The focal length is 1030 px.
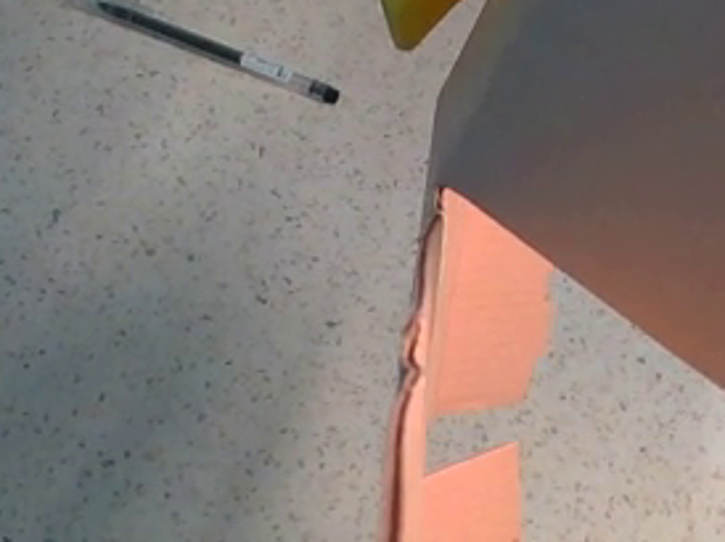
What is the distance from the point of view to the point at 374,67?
550 mm

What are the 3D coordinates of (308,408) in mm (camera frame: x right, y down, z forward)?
(-22, 56, 421)

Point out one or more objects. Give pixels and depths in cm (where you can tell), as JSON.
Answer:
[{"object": "thin dark pen", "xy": [218, 51], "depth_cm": 52.8}, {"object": "card", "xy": [702, 115]}]

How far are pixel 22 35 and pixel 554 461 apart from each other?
326 mm

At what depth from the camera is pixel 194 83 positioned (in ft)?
1.692

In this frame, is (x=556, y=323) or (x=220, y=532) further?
(x=556, y=323)

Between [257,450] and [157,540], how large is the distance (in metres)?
0.053

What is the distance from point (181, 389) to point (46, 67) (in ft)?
0.618

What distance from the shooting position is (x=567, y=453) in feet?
1.419

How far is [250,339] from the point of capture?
434 mm

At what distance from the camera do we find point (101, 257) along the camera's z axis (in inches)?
17.43

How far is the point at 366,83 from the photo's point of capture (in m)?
0.542

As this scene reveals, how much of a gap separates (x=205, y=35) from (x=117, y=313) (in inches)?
7.04

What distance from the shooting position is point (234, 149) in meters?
0.495

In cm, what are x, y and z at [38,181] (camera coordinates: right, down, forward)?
(-14.4, -4.0, 46.0)

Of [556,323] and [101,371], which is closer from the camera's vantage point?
[101,371]

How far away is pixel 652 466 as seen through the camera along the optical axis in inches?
17.19

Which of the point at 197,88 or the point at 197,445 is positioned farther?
the point at 197,88
